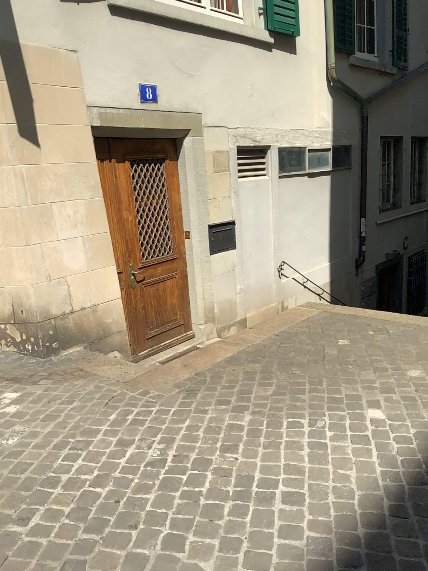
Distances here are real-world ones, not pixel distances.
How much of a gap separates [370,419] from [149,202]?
126 inches

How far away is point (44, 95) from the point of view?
3.76 m

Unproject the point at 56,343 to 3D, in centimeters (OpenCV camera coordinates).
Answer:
(-130, 49, 389)

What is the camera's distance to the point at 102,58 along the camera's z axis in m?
4.15

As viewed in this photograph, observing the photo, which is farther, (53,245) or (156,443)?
(53,245)

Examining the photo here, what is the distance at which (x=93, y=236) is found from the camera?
4.13 metres

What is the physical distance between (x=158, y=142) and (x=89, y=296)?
6.07 ft

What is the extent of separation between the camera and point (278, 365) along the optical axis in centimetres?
340

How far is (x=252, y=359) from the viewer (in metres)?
3.59

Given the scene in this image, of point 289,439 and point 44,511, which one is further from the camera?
point 289,439

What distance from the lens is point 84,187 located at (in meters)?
4.05

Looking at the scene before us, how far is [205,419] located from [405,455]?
1042 mm

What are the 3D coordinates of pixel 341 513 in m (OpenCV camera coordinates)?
(0.51, 0.92, 1.91)

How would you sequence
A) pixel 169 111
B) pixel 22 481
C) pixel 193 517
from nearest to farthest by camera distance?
pixel 193 517 < pixel 22 481 < pixel 169 111

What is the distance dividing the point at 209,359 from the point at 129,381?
2.56 ft

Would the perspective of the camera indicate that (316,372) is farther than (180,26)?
No

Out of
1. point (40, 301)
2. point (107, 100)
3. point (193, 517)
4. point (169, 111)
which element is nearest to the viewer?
point (193, 517)

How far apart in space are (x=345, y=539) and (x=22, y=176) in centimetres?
323

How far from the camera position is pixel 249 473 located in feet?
7.13

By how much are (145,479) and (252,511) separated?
521 millimetres

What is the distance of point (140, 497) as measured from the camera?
2.05 meters

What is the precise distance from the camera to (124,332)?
4.37m

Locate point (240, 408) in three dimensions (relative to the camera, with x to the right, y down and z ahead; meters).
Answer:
(0.15, 0.72, 2.77)
